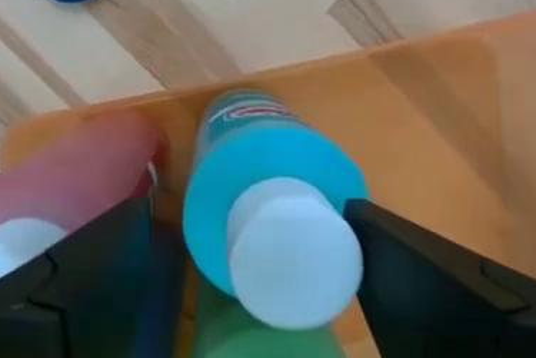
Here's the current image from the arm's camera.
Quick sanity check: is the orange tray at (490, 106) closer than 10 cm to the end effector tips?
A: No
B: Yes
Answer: A
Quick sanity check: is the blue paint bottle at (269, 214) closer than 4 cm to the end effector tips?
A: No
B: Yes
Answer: B
